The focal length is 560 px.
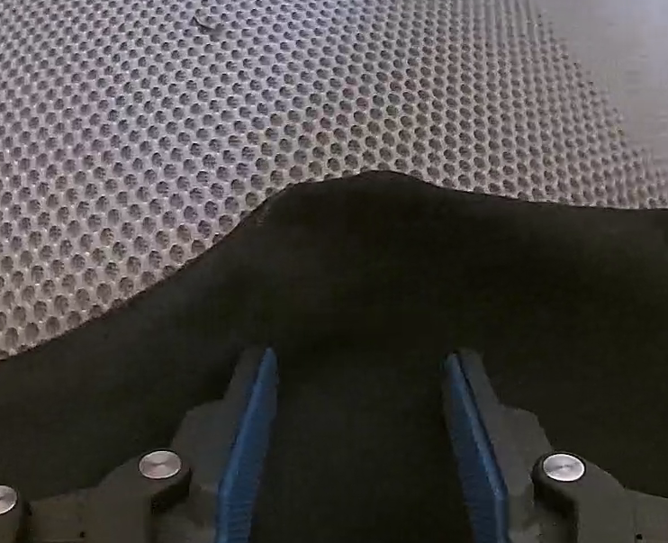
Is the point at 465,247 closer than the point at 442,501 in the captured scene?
No

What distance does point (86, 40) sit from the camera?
0.173 meters

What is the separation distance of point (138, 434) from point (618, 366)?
0.126m

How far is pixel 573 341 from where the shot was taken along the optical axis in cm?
14.2

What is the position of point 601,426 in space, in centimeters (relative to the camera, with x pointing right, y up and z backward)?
(7.2, -4.3, -13.4)

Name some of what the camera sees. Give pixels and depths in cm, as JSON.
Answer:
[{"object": "black pants", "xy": [443, 292], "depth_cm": 14.1}]

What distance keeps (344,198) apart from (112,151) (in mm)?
72

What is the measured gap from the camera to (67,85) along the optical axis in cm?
16.3

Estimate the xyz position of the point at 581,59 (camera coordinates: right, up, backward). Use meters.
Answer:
(0.110, 0.092, -0.215)

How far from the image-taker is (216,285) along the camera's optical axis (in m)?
0.132

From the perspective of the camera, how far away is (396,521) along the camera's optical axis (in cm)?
11.4

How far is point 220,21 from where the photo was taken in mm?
186

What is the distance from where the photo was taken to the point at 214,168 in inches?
6.23

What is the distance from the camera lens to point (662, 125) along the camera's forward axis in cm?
20.8

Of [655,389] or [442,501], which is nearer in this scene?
[442,501]

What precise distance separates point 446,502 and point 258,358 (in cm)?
5.3

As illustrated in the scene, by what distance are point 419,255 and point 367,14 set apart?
4.46 inches
